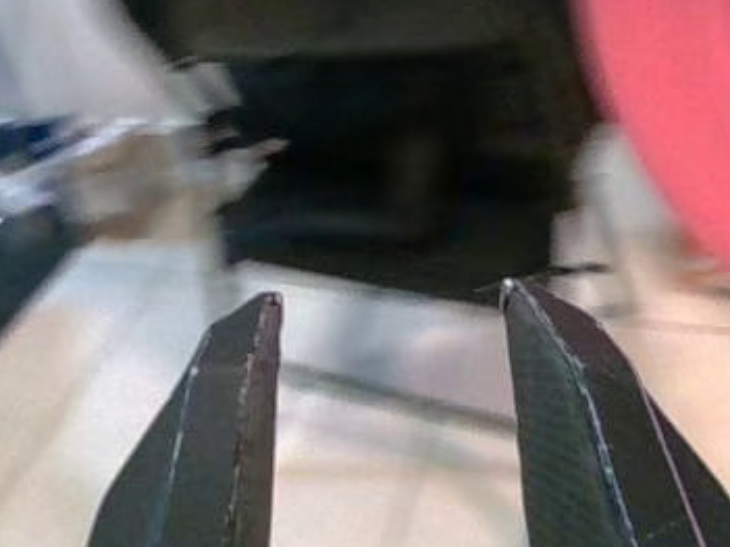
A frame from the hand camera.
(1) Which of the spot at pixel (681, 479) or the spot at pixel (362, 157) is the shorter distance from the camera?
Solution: The spot at pixel (681, 479), by the look of it.
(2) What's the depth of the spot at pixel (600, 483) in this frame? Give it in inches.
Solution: Its depth is about 3.0 in.
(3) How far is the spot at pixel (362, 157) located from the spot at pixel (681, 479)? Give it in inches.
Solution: About 31.8 in, straight-line.
